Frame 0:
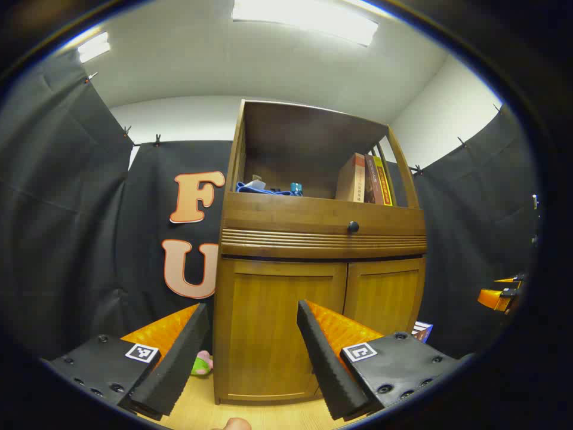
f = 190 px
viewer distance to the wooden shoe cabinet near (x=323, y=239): 15.9 inches
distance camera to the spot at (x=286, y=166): 34.7 inches
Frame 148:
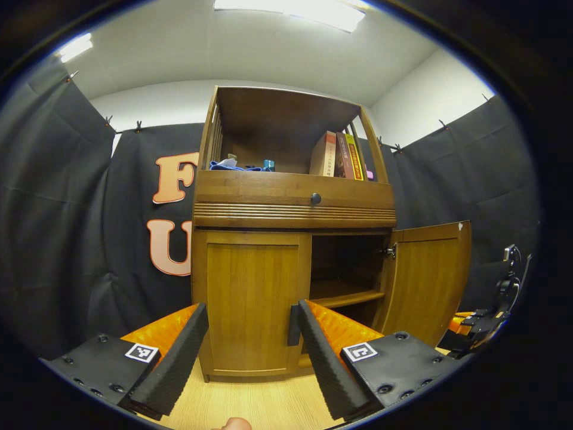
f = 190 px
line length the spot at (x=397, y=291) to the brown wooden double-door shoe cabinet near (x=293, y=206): 16.5 inches
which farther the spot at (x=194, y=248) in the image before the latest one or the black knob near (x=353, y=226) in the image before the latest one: the spot at (x=194, y=248) in the image before the latest one
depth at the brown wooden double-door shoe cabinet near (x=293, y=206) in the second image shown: 17.7 inches
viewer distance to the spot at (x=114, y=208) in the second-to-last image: 26.2 inches
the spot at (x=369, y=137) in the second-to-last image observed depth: 29.0 inches
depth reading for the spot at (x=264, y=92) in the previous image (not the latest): 81.3 inches
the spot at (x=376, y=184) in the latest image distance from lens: 20.7 inches
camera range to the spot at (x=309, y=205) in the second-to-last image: 16.7 inches
